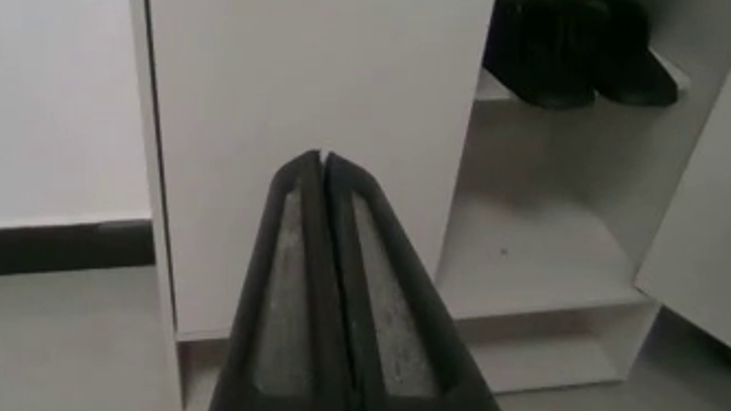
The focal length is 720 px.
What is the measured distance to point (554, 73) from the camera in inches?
25.07

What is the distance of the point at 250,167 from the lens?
533 millimetres

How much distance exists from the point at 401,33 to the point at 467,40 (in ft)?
0.164

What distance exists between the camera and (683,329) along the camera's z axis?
881 mm

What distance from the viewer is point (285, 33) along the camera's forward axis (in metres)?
0.478

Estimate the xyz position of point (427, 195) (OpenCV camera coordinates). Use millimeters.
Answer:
(47, -8, 592)

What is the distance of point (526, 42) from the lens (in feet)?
2.232

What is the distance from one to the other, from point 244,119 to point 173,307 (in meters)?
0.190

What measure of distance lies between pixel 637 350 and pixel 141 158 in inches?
22.33

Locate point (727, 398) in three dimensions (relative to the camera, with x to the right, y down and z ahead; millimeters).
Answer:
(383, 209, 822)

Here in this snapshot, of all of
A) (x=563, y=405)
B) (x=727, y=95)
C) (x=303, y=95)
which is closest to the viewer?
(x=303, y=95)

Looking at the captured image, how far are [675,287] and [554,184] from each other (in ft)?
0.622

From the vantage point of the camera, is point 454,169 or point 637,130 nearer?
point 454,169

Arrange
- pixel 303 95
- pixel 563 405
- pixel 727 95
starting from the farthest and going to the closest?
1. pixel 563 405
2. pixel 727 95
3. pixel 303 95

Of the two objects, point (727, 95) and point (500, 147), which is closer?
point (727, 95)

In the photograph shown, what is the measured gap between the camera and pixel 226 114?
50.2cm

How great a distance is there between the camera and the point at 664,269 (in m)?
0.713

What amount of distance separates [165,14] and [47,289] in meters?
0.476

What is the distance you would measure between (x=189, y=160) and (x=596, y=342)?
51.8cm

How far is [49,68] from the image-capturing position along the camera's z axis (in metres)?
0.692

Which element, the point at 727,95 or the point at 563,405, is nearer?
the point at 727,95

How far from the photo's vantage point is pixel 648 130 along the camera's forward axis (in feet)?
2.360

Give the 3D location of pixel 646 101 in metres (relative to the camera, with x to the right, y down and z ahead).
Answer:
(0.227, -0.085, 0.624)
